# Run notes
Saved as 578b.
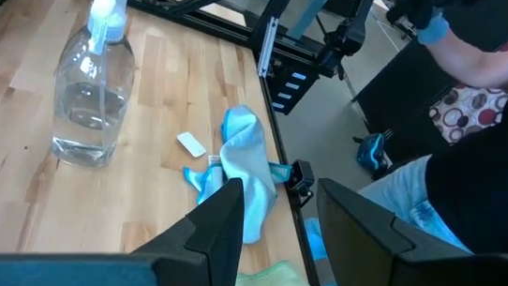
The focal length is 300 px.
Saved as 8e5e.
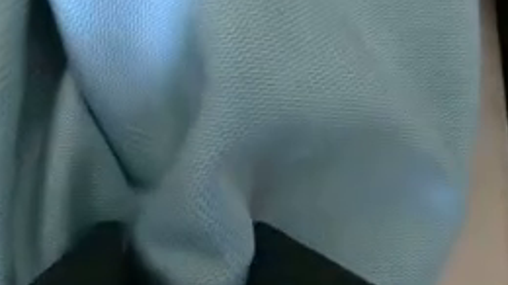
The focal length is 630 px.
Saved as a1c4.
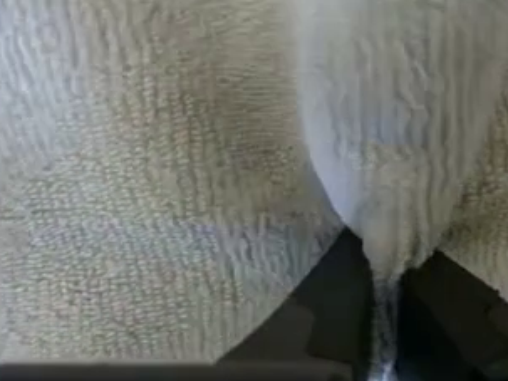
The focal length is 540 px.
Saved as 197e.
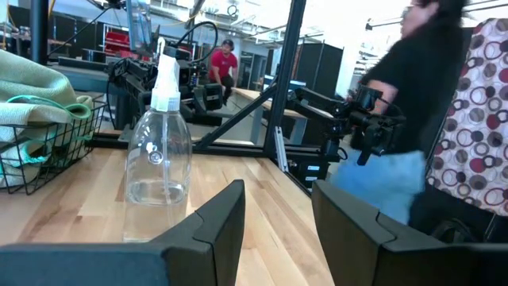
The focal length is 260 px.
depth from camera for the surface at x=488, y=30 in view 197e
roughly 1.930m
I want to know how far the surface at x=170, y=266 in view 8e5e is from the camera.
roughly 0.093m
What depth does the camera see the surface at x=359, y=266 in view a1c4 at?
roughly 0.085m
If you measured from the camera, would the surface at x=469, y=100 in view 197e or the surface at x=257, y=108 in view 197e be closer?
the surface at x=257, y=108 in view 197e
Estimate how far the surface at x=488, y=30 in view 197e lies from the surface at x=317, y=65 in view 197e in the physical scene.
roughly 1.834m
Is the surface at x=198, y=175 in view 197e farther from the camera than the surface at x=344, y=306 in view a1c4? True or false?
true
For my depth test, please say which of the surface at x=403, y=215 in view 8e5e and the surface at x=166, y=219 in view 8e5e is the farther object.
the surface at x=403, y=215 in view 8e5e
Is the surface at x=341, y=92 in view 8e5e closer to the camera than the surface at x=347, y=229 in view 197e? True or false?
false
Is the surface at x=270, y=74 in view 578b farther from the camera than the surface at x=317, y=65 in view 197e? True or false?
false
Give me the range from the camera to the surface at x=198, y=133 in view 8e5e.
roughly 0.097m
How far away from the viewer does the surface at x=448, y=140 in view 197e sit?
roughly 2.108m
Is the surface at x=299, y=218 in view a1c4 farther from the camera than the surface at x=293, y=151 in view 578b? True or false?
false
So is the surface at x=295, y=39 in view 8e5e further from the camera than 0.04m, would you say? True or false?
true
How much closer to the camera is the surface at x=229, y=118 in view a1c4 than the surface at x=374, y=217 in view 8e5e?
0.024m
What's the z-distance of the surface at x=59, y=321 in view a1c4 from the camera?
roughly 0.110m
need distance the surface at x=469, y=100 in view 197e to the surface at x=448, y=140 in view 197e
roughly 0.344m
